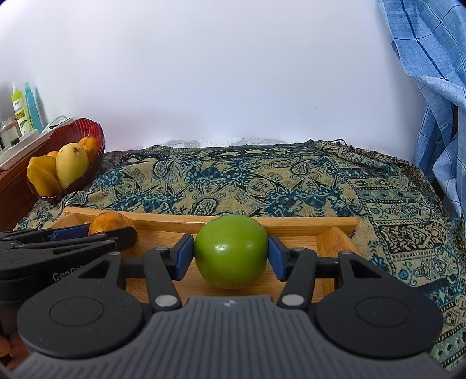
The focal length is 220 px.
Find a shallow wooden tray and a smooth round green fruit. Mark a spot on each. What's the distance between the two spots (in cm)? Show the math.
Shallow wooden tray: at (285, 222), depth ~ 20.5 cm
Smooth round green fruit: at (231, 251), depth ~ 12.3 cm
Gap in the image plane ~ 5.3 cm
Depth gap = 20.5 - 12.3 = 8.2 cm
Distance = sqrt(gap in the image plane**2 + depth gap**2) = sqrt(5.3**2 + 8.2**2) = 9.8 cm
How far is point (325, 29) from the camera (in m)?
0.340
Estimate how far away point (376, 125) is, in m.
0.435
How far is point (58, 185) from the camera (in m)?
0.327
